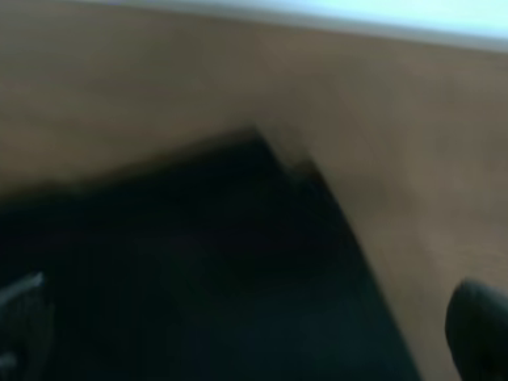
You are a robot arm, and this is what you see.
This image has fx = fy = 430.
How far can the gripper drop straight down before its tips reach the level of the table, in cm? About 12.2 centimetres.
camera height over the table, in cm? About 22.0 centimetres.
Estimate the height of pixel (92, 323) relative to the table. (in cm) About 0.0 centimetres.
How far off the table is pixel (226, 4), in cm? About 1.5 centimetres.
